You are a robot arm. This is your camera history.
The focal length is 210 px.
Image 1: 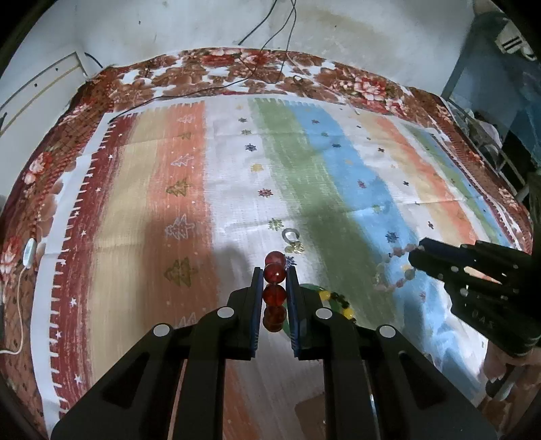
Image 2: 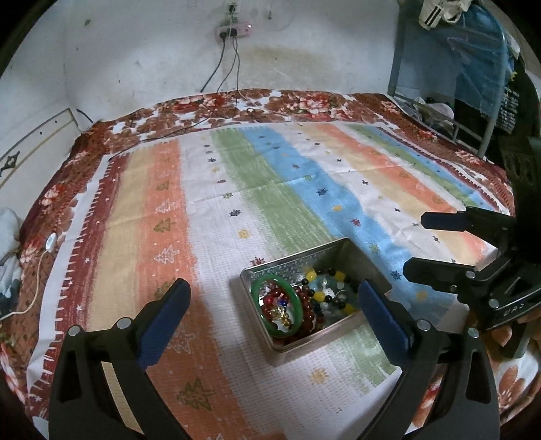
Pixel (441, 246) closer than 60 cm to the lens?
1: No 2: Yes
2
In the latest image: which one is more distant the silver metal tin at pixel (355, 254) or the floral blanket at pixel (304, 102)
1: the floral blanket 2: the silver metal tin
1
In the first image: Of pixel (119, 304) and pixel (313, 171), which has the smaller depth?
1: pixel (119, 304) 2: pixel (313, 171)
1
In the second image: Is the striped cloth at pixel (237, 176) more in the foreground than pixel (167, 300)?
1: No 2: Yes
1
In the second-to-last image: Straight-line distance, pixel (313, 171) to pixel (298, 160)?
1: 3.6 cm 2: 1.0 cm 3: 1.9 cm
1
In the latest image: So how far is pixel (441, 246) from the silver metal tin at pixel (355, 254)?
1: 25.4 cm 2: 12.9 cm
1
